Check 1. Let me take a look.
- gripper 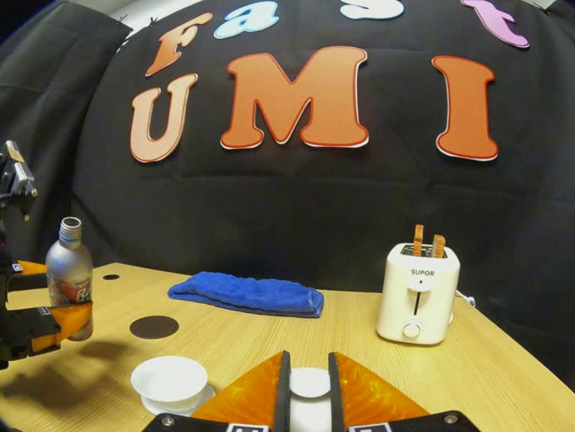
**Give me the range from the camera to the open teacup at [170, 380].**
7.7 in.

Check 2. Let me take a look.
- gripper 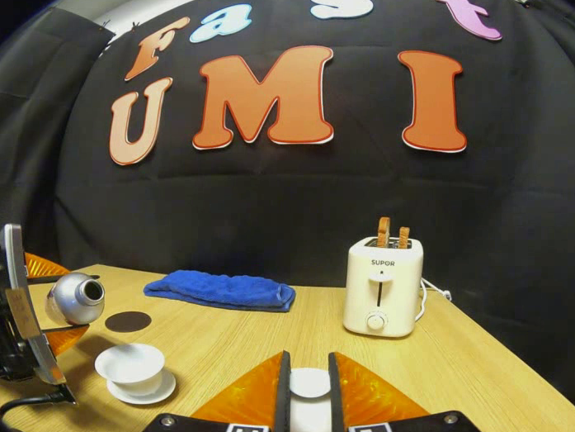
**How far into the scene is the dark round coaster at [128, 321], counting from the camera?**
15.7 in.

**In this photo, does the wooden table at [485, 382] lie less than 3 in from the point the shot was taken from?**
No.

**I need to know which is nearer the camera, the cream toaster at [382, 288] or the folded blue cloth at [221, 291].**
The cream toaster.

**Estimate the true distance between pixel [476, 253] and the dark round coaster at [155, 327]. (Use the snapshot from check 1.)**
27.0 in.

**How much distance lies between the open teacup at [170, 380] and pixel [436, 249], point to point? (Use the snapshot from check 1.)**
16.8 in.

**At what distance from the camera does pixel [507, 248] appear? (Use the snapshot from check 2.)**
17.5 in.

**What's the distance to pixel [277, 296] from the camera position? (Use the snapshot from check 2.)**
19.6 in.

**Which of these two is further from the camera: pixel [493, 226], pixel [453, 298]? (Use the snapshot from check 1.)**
Pixel [493, 226].

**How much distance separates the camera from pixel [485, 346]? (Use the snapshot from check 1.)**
11.5 in.

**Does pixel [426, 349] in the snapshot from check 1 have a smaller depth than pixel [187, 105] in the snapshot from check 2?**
Yes.

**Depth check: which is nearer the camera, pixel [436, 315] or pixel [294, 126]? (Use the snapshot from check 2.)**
Pixel [436, 315].

